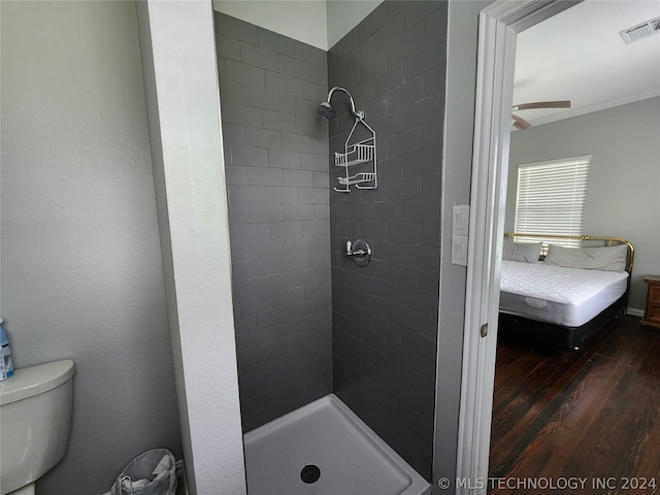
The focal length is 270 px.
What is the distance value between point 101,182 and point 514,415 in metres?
2.73

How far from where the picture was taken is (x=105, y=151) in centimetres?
113

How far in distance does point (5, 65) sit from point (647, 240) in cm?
552

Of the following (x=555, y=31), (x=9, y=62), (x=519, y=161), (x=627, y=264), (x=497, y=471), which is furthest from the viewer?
(x=519, y=161)

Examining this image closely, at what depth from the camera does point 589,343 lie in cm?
275

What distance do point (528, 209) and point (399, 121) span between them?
4142 mm

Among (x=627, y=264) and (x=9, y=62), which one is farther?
(x=627, y=264)

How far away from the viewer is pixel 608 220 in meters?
3.53

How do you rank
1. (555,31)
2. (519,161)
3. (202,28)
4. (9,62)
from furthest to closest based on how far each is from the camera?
(519,161) → (555,31) → (9,62) → (202,28)

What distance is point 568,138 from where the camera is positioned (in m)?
3.80

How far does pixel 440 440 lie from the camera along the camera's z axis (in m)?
1.27

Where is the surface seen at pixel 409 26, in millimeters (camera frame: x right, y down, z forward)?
(357, -987, 1205)

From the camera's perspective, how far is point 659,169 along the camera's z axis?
311 cm

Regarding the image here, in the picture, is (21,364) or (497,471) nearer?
(21,364)

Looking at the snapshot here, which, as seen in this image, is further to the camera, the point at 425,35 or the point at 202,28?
the point at 425,35

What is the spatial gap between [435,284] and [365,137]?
0.89 metres

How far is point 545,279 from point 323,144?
288 cm

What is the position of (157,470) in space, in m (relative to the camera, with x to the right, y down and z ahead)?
(-0.78, 1.01, 1.23)

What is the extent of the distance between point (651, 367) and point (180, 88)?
380cm

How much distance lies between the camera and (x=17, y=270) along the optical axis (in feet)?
3.36

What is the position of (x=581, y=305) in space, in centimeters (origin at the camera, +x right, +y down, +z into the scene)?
(217, 50, 234)

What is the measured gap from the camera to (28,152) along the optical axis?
1.01m

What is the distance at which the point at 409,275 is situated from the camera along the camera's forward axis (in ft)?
4.44
